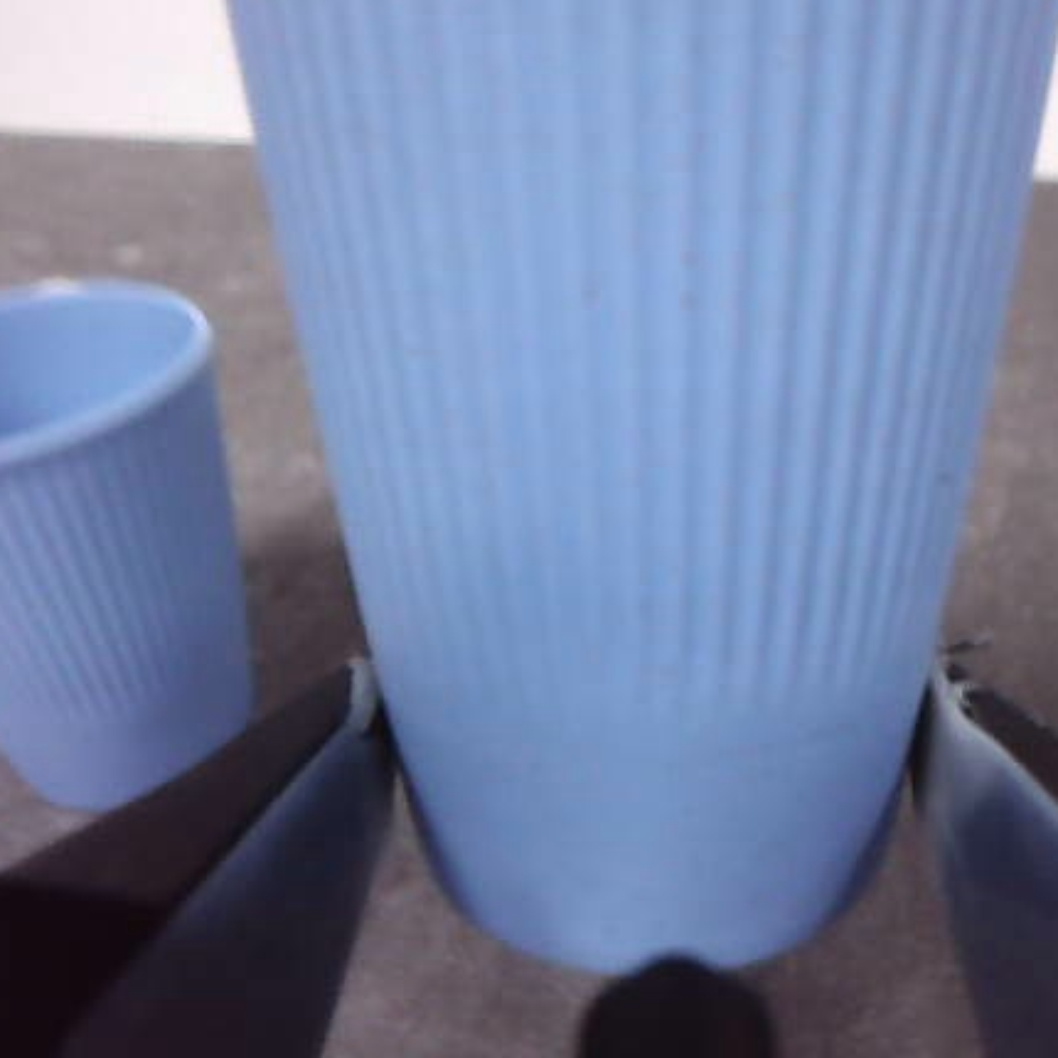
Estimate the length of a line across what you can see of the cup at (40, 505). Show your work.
Actual size ≈ 12.3 cm
Opposite edges: (14, 289), (78, 806)
Apparent size = √((78 − 14)² + (806 − 289)²) = 521 px
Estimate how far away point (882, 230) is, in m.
0.07
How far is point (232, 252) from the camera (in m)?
0.59
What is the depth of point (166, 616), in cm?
24.2
